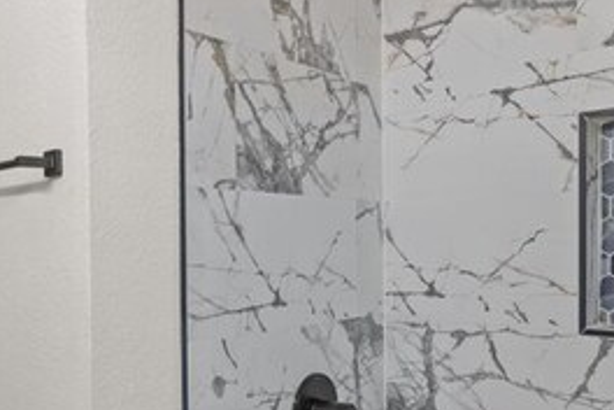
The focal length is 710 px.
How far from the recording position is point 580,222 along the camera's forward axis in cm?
170

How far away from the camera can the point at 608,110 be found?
1673 millimetres

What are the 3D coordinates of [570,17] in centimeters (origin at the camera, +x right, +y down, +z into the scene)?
(56, -41, 174)

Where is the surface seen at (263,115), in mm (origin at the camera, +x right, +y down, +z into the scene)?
(-101, -190, 1559)

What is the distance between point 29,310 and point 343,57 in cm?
101

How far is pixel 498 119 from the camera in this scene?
181 centimetres

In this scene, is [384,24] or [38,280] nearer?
[38,280]

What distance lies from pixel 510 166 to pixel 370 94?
40cm

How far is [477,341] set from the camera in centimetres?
181

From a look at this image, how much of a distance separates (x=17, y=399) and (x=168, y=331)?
321 millimetres

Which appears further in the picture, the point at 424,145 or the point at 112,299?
the point at 424,145

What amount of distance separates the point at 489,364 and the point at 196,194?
864 millimetres

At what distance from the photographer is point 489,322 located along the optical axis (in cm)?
180

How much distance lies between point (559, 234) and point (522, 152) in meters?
0.20

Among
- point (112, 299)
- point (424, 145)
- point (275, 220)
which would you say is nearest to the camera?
point (112, 299)

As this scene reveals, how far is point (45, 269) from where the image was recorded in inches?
47.5

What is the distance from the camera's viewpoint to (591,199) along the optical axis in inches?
67.0

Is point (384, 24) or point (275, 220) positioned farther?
point (384, 24)

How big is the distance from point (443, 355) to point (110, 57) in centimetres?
113

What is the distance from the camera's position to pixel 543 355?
1726 millimetres

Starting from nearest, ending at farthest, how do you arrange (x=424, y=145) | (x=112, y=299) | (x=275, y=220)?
(x=112, y=299) → (x=275, y=220) → (x=424, y=145)

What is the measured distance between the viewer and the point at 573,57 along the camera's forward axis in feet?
5.65

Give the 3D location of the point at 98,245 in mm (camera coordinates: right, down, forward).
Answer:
(-350, 68, 1151)
